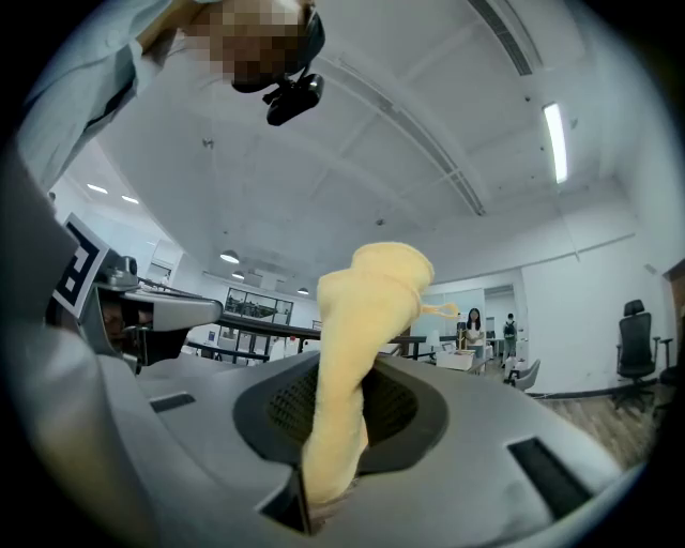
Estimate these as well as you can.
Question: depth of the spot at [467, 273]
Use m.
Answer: 2.64 m.

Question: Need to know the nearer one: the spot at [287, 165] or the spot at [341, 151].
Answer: The spot at [341, 151].

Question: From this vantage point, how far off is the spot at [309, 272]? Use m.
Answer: 7.12 m.

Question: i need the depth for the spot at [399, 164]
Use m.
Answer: 2.26 m.

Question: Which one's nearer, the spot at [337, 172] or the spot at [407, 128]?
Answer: The spot at [407, 128].

